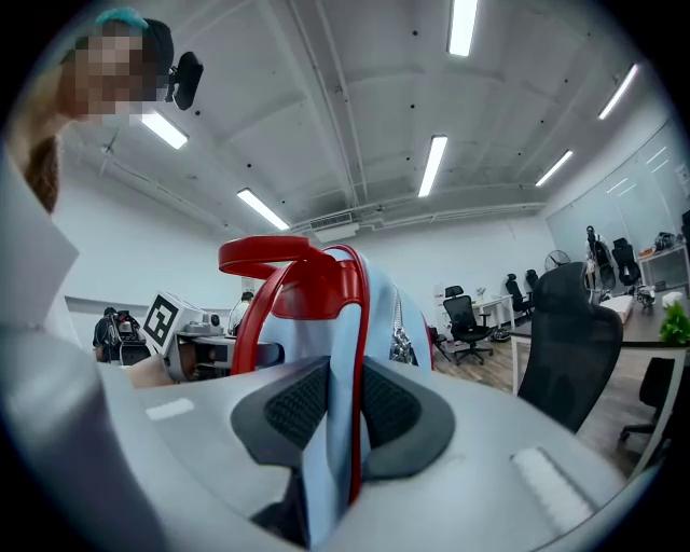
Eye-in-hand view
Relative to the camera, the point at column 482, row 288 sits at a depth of 3.15 meters.
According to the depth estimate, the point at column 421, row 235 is 3.74 meters from the camera.
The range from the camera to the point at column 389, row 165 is 2.81 meters.
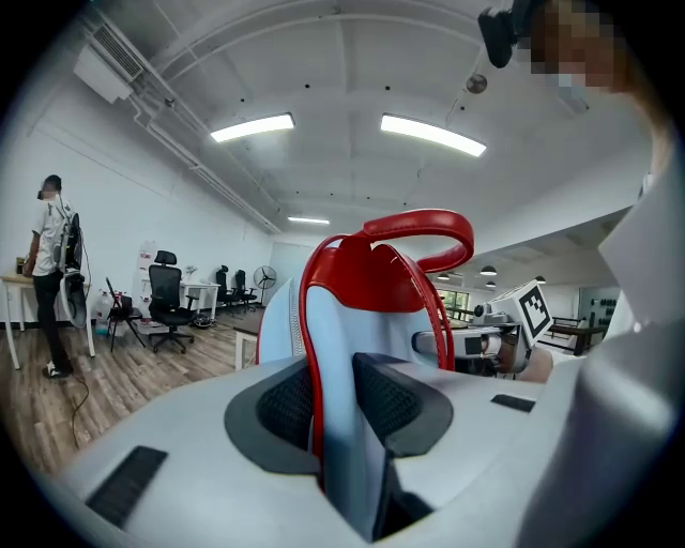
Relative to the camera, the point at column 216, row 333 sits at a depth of 2.37 meters.
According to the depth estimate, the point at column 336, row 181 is 3.93 meters from the camera.
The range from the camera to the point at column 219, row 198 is 3.18 meters.
